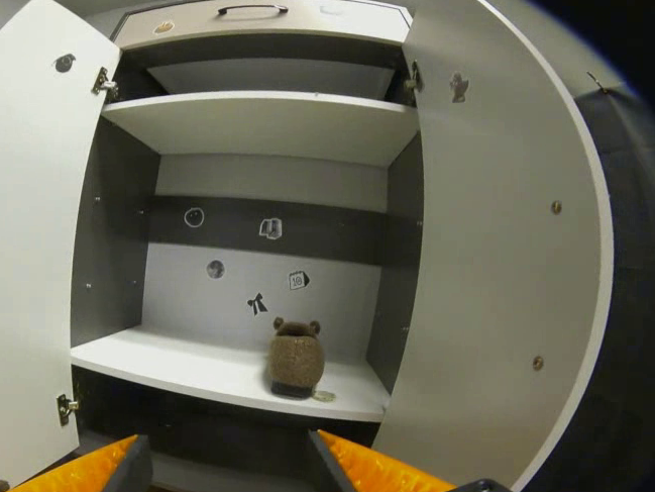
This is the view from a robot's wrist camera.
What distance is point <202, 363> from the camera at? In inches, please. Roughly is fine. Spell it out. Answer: eighteen inches
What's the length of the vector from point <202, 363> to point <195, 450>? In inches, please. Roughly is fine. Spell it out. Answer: eight inches
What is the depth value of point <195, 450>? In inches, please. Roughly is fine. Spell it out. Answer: seventeen inches
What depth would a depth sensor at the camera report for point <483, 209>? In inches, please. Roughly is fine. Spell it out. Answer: ten inches
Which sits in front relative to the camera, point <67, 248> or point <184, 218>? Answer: point <67, 248>
